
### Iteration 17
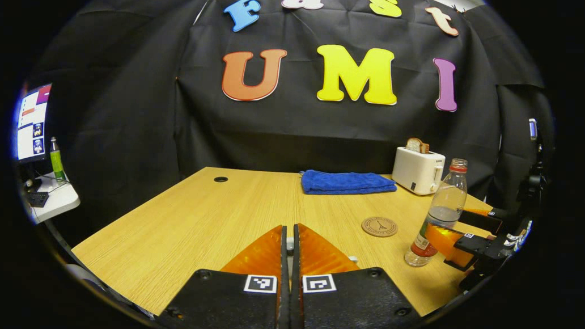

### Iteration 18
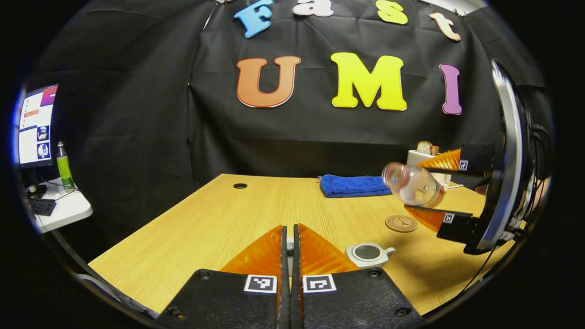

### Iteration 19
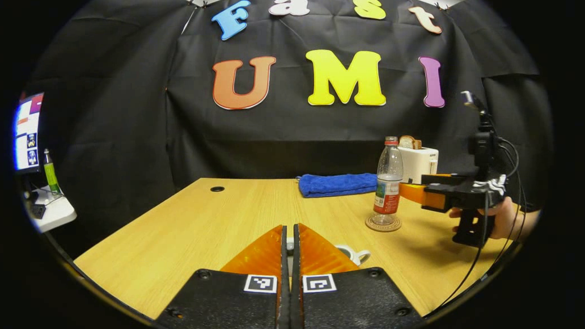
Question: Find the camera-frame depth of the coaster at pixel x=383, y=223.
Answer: about 34.9cm

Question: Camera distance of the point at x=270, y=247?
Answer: about 11.2cm

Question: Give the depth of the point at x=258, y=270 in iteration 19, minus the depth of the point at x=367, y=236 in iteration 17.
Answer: -24.2cm

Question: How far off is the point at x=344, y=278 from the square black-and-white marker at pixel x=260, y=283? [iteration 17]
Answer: about 3.9cm

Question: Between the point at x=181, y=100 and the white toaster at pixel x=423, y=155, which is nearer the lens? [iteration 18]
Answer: the white toaster at pixel x=423, y=155

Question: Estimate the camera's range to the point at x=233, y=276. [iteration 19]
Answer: about 6.8cm

